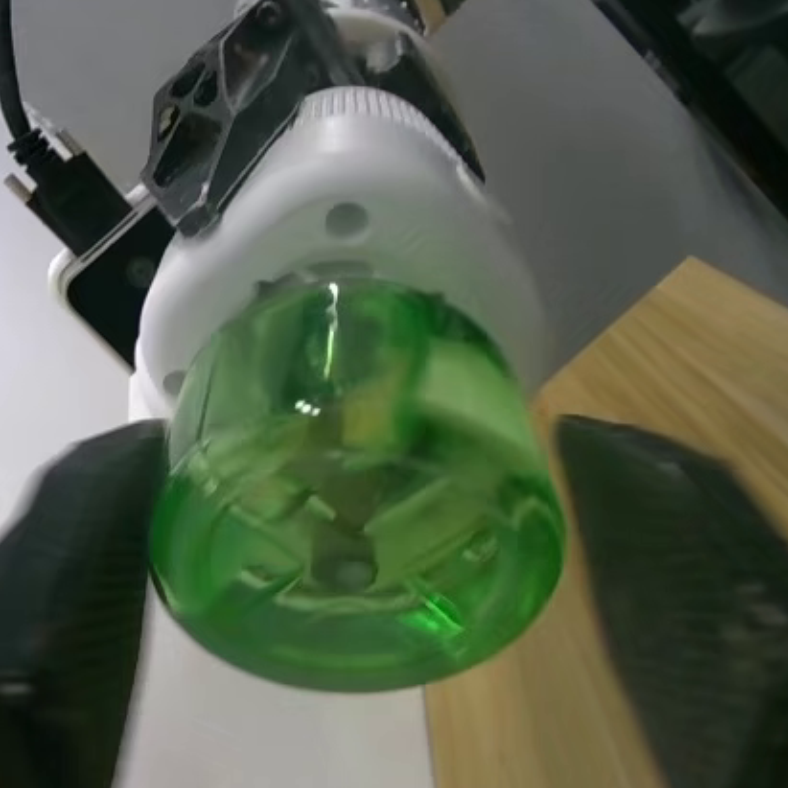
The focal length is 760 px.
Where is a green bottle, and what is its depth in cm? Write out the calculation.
Location: (355, 535)
Edge pixels: (168, 452), (562, 525)
Apparent size = √((562 − 168)² + (525 − 452)²) = 401 px
True size ≈ 4.6 cm
Depth = focal length × true size ÷ apparent size = 760 × 4.6 ÷ 401 = 8.7 cm
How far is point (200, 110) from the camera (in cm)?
14.2
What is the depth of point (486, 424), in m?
0.08
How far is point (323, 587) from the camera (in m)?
0.09
